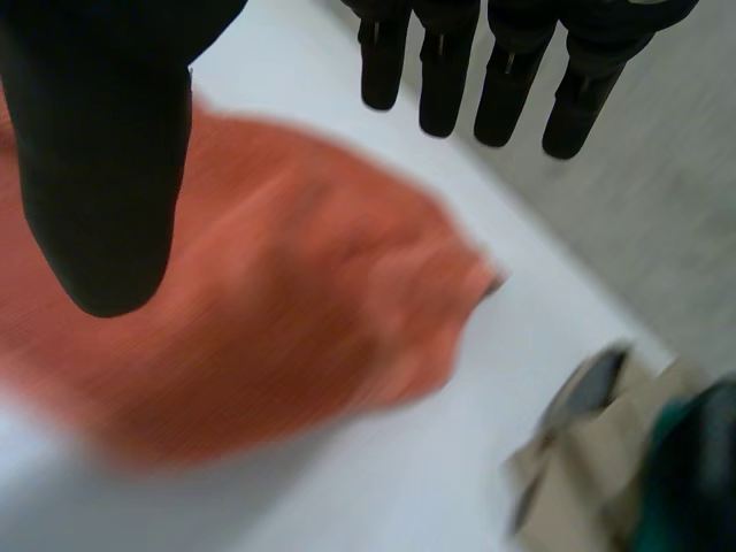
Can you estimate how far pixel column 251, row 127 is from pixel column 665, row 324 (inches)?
They're about 22.4 in apart.
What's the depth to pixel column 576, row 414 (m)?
Looks like 0.365 m.
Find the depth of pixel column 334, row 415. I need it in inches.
Roughly 9.9 in from the viewpoint.
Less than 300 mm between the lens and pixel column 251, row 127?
no
